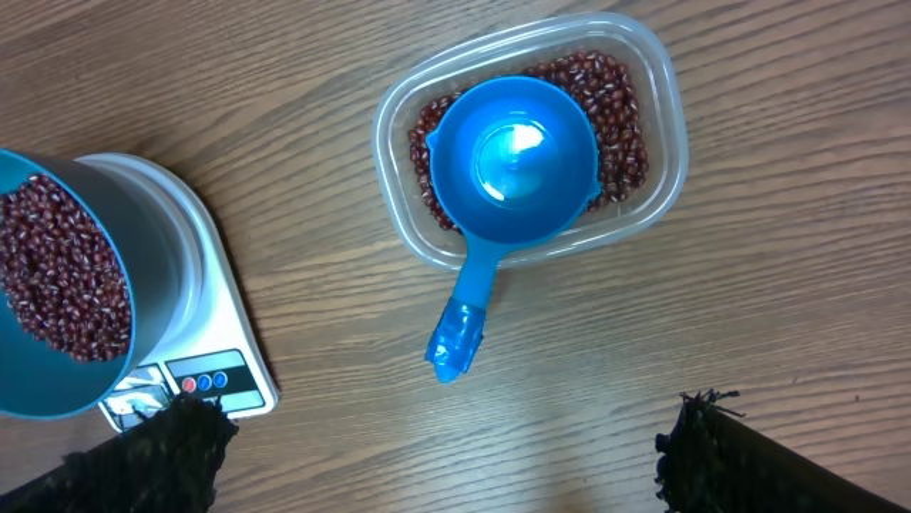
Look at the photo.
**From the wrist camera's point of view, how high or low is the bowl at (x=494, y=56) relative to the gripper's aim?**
Target offset 6.5 centimetres up.

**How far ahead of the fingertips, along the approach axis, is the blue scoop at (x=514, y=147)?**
Approx. 19.1 centimetres.

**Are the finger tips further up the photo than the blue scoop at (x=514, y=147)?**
No.

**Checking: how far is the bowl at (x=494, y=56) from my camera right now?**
Roughly 23.8 centimetres from the viewpoint.

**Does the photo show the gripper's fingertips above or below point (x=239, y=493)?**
The gripper's fingertips appear above point (x=239, y=493) in the photo.

